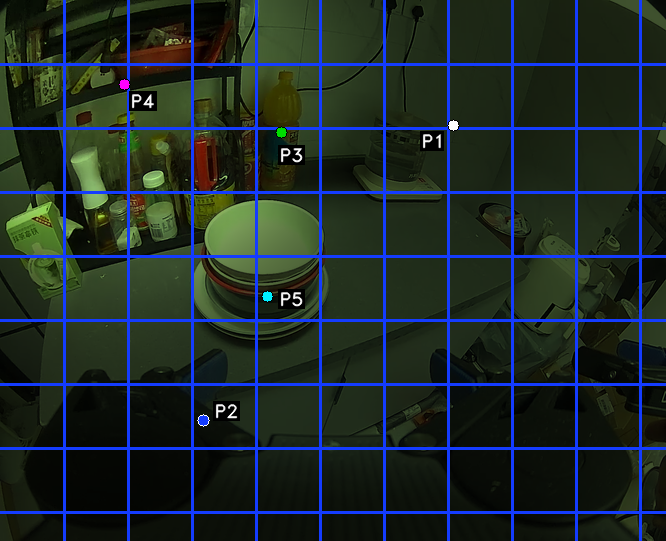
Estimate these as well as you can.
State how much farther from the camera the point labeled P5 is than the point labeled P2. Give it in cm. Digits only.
30.0
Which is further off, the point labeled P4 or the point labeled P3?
point labeled P3
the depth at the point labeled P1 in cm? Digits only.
90.2
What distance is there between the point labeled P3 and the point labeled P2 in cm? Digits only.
63.5
